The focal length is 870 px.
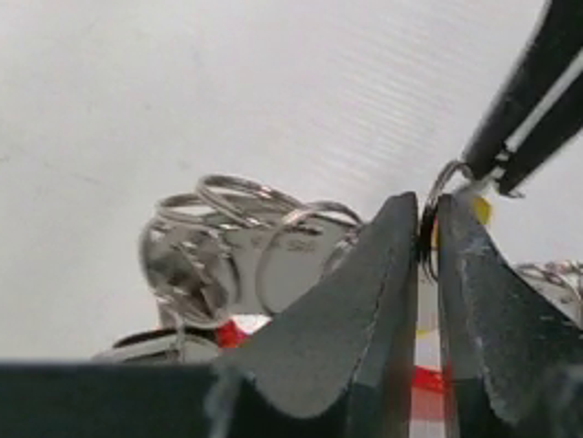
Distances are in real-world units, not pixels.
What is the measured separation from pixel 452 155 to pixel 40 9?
158 millimetres

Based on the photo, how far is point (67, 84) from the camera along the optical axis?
30.9 cm

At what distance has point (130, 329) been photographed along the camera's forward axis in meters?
0.276

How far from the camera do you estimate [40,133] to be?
0.300 m

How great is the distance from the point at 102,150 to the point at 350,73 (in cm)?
9.4

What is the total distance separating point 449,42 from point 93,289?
16.3 centimetres

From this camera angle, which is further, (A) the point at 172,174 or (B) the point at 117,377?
(A) the point at 172,174

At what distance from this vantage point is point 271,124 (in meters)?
0.312

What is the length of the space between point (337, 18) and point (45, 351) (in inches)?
6.29

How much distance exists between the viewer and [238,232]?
0.160 meters

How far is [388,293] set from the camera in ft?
0.346

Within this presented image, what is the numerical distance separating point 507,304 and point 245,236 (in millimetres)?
72

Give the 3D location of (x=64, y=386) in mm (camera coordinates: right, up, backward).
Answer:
(-10, -8, -44)

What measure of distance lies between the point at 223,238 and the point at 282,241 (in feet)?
0.040

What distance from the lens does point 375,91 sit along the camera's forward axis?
32.4 centimetres

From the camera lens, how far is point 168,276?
170mm

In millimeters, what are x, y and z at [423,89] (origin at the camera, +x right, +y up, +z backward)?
(51, 50, -327)

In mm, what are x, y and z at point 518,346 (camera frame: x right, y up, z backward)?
(22, -12, -83)

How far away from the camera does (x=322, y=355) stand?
86 mm
